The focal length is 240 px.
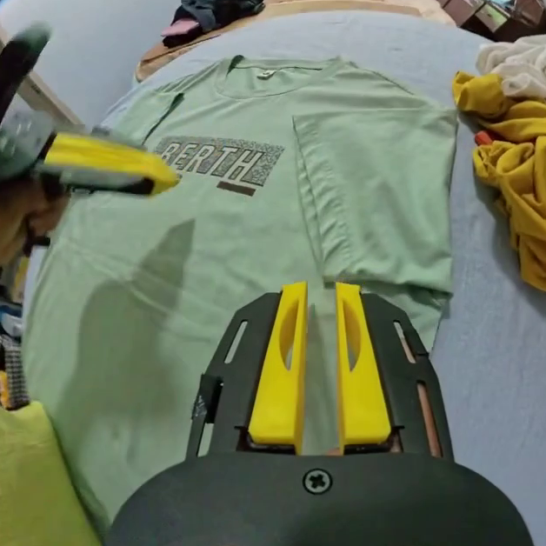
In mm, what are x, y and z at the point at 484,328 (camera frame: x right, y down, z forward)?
(218, 54, 182)

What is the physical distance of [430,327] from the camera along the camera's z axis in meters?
0.196

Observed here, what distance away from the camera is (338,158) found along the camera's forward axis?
0.906 ft

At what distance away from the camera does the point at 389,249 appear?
8.91 inches

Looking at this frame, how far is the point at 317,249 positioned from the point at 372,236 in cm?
5.9

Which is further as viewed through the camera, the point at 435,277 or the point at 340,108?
the point at 340,108

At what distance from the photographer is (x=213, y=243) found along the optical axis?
0.295 metres

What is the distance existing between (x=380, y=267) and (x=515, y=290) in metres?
0.171

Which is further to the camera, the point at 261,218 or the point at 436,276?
the point at 261,218

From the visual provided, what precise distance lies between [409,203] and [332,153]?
0.385ft

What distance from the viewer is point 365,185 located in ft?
0.830

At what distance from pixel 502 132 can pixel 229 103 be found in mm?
445

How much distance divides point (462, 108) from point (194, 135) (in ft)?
1.442

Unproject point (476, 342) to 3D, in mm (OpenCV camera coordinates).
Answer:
(206, 69, 181)

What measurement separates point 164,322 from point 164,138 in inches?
13.37

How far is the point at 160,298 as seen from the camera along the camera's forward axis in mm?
293

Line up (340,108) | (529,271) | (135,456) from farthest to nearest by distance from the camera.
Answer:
(340,108), (135,456), (529,271)

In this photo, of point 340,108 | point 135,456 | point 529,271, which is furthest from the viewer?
point 340,108

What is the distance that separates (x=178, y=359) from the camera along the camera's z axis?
0.263 m

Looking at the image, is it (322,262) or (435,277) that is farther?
(322,262)

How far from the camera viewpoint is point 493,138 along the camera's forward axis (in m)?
0.226

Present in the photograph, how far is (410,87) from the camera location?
30.8cm

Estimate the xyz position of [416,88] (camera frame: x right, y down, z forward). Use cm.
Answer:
(22.7, -33.5, 30.6)
